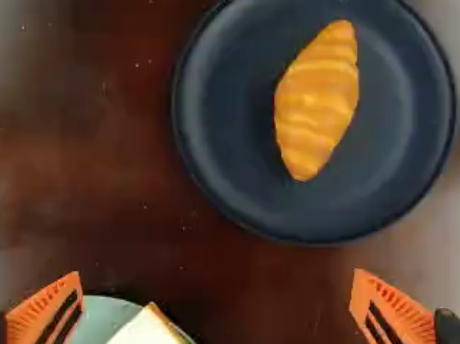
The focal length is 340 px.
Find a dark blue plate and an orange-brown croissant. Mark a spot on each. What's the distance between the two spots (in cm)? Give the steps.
Dark blue plate: pixel (385, 164), depth ≈ 31.4 cm
Orange-brown croissant: pixel (315, 103), depth ≈ 27.8 cm
Gap in the image plane ≈ 8.8 cm
Depth gap = 31.4 - 27.8 = 3.6 cm
Total distance = √(gap in the image plane² + depth gap²) = √(8.8² + 3.6²) = 9.5 cm
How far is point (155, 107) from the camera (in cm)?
32.6
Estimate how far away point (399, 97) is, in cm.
31.9
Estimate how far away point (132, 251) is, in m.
0.318
